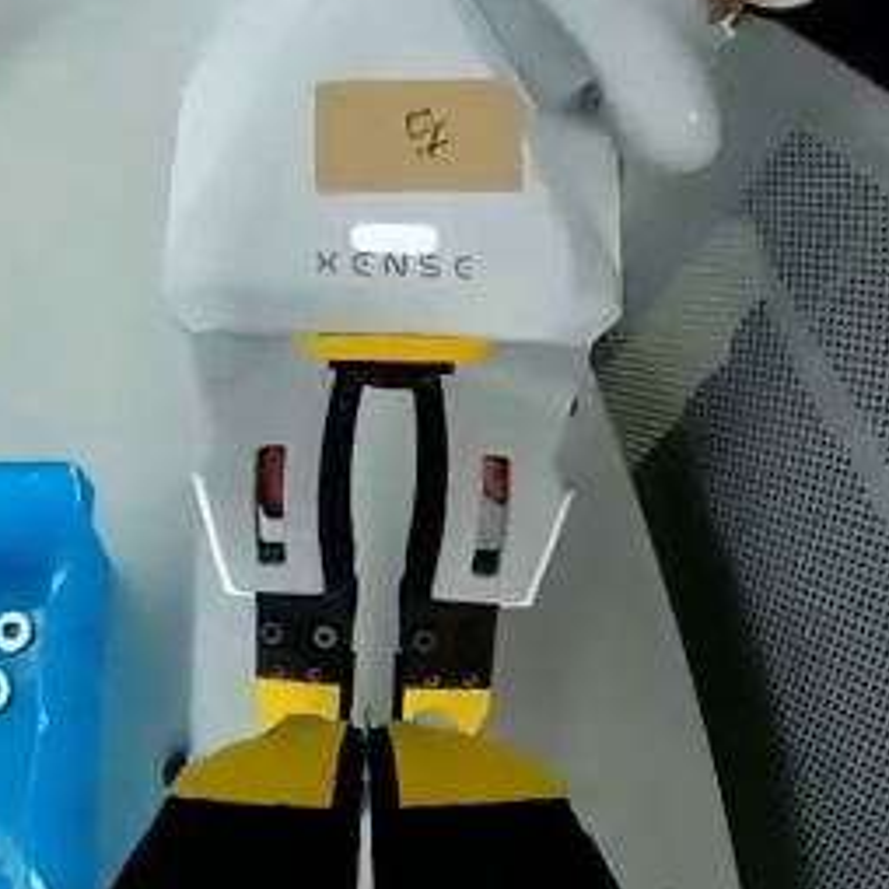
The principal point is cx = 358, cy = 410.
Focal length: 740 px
how far is the tan square label from the camera along each axis (x right, y up, z forward)? give three numbers in centimeters.
(0.3, 3.0, 8.4)
